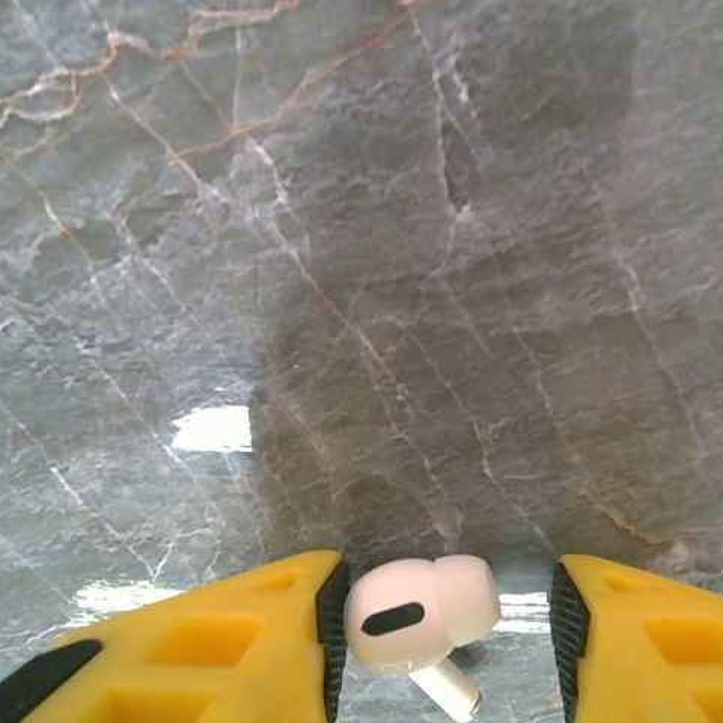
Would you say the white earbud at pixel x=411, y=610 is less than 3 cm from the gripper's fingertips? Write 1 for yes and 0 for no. 1
